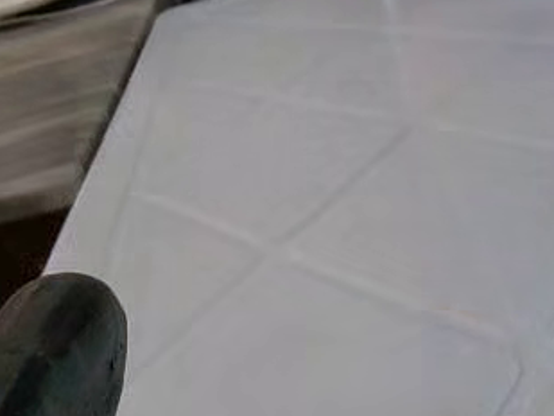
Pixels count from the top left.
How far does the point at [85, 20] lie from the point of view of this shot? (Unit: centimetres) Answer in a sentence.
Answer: I'd estimate 70.9 cm.
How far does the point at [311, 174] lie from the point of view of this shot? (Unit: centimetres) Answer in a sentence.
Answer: I'd estimate 31.8 cm.
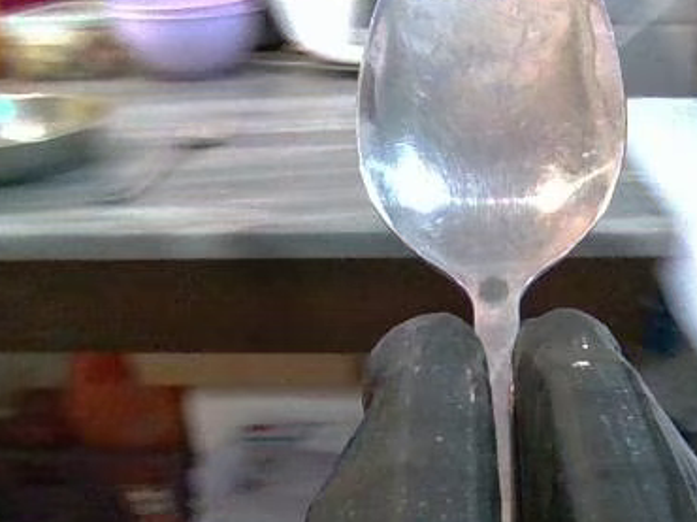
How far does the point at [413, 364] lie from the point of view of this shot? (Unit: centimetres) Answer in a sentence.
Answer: I'd estimate 7.7 cm.
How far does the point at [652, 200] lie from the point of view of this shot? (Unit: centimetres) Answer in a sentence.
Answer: I'd estimate 43.9 cm.
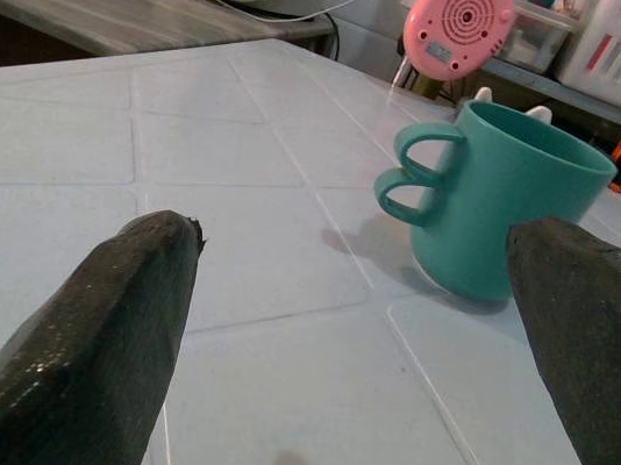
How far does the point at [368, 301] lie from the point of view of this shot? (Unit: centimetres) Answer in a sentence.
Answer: I'd estimate 23.5 cm.
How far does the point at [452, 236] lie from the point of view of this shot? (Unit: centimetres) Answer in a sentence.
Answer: I'd estimate 23.9 cm.
